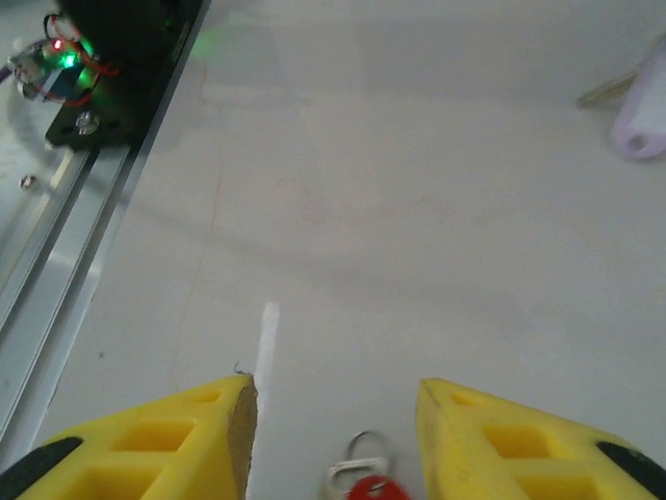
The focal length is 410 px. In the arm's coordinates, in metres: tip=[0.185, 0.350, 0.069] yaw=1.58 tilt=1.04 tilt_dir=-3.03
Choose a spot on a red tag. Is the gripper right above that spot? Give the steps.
Red tag: pixel (368, 484)
Where the gripper would land: (364, 433)
Offset right in the picture ~ 0.001 m
Offset up in the picture ~ -0.015 m
Picture right, in the arm's axes = (cos(yaw), sin(yaw)) = (cos(1.58), sin(1.58)) = (-0.009, 1.000)
Picture up, in the arm's axes = (-sin(yaw), cos(yaw)) = (-1.000, -0.009)
Move = offset right * picture right + offset up * picture up = 0.001 * (-0.009, 1.000) + (-0.015) * (-1.000, -0.009) = (0.015, 0.001) m
Goal = tip + move = (0.185, 0.350) + (0.015, 0.001) = (0.200, 0.351) m
Distance to move = sqrt(0.015**2 + 0.001**2) = 0.015 m
Lined up (within 0.02 m)? 0.015 < 0.02, so yes
